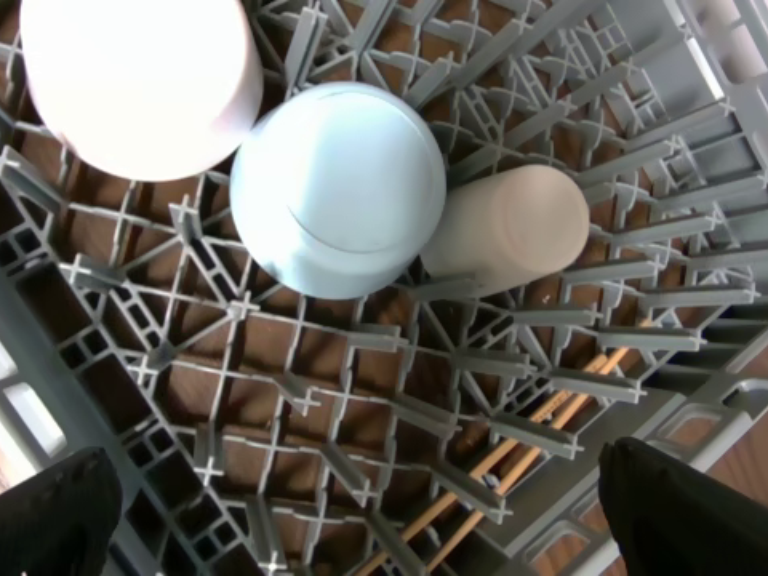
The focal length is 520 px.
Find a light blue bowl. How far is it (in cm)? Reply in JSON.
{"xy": [338, 189], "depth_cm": 25.2}
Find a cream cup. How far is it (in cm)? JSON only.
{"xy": [508, 232], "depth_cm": 26.5}
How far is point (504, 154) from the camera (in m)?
0.361
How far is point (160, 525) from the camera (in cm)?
28.9
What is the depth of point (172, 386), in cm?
30.9
